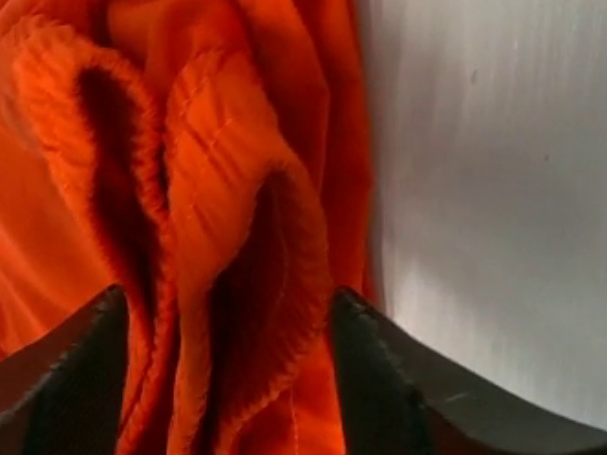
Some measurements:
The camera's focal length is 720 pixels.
The range from the camera to pixel (227, 185) is 14.2 centimeters.
Between pixel (353, 342) and pixel (344, 209), the distance is 5.8 centimeters.
Pixel (128, 232) sits 16.6 centimeters from the camera.
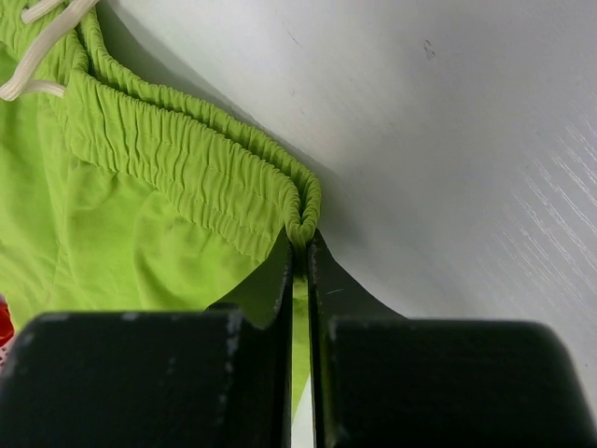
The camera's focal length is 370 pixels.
The range from the camera to pixel (49, 375) is 3.1 centimeters.
Between pixel (193, 414) and pixel (535, 92), the distance is 10.6 centimeters.
Pixel (506, 282) sits 11.4 centimeters from the camera.
